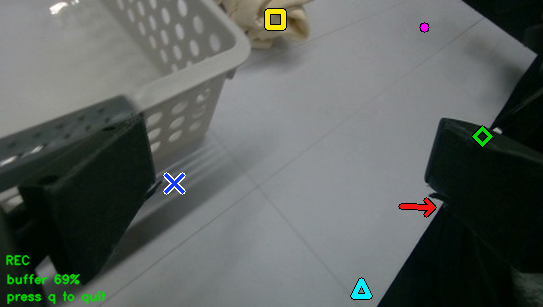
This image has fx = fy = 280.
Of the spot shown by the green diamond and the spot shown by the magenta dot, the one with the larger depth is the spot shown by the magenta dot.
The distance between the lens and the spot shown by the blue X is 18 cm.
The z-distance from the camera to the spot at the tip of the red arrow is 23 cm.
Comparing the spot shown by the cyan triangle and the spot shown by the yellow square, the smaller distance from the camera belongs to the spot shown by the cyan triangle.
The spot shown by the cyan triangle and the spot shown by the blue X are 14 cm apart.
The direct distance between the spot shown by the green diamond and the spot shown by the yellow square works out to 20 cm.
